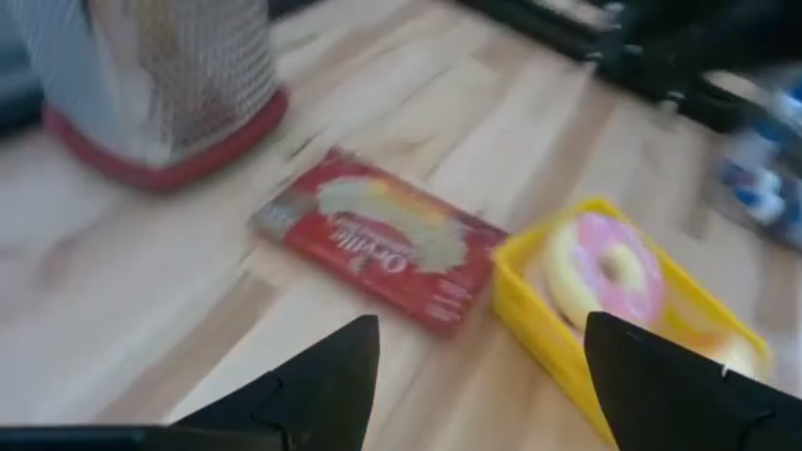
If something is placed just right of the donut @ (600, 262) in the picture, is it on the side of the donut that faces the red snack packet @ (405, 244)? No.
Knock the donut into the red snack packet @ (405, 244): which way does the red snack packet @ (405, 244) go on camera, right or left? Left.
